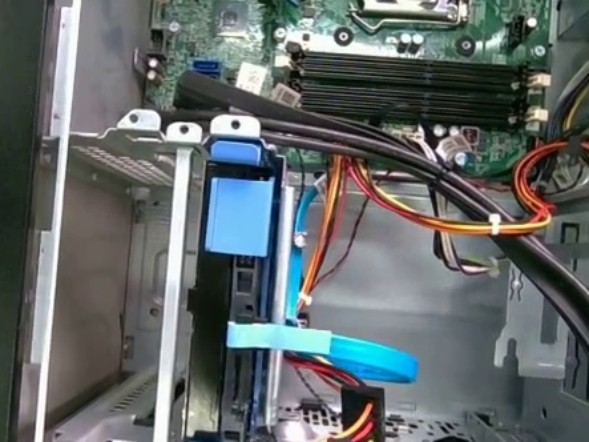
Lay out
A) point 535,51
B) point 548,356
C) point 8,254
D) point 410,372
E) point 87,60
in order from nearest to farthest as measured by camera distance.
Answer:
1. point 8,254
2. point 410,372
3. point 87,60
4. point 548,356
5. point 535,51

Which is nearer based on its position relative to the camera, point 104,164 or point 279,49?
point 104,164

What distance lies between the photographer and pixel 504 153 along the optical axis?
329 mm

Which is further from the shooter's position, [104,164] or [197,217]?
[104,164]

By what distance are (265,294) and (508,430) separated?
21.5cm

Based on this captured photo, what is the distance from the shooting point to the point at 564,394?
27.7 centimetres

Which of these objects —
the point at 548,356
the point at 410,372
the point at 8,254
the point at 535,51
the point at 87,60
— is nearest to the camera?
the point at 8,254

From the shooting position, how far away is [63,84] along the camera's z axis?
17.7cm

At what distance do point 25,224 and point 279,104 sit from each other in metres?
0.13

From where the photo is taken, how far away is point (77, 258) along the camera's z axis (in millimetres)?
247

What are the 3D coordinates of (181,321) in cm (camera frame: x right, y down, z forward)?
(-4.1, 3.7, 18.8)

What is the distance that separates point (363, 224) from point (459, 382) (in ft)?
0.39

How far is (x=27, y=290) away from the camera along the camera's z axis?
168 millimetres

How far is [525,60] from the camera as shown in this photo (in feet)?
1.09

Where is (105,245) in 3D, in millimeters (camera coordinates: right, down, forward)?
(-105, 14, 286)

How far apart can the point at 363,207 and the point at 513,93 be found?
4.40 inches

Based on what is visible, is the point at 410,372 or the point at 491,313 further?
the point at 491,313

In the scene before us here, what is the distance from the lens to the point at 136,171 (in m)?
0.27

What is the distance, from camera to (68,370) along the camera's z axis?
0.23m

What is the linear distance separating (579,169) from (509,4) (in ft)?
0.36

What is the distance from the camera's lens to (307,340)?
0.570ft

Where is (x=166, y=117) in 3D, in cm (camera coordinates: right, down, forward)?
(-7.0, -5.6, 28.8)

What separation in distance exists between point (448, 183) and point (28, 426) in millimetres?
210
